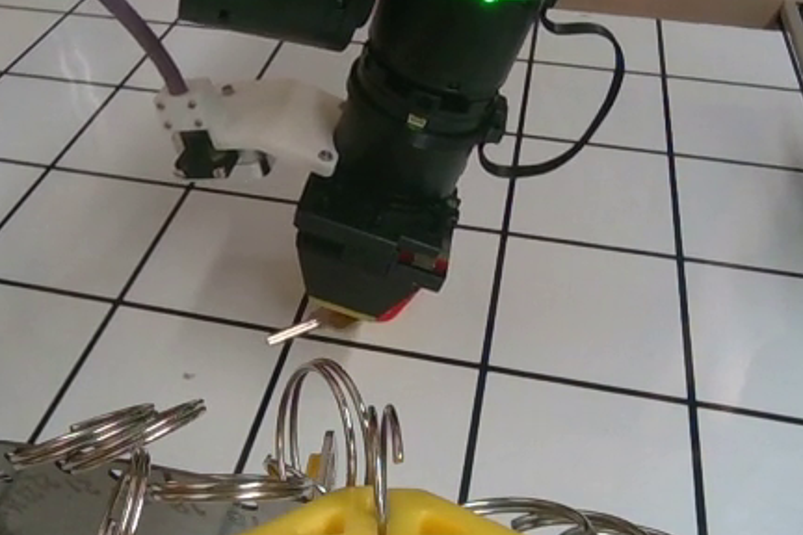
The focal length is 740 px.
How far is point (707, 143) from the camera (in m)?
0.496
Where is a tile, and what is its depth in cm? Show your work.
Pixel: (588, 314)
Edge pixels: (498, 302), (680, 328)
Size in pixels = √((680 - 498)² + (328 - 302)²) = 184 px
Physical size ≈ 9.5 cm
Distance = focal length · physical size / size in pixels = 740 · 9.5 / 184 = 38.2 cm
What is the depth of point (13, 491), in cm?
13.4
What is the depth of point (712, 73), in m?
0.559
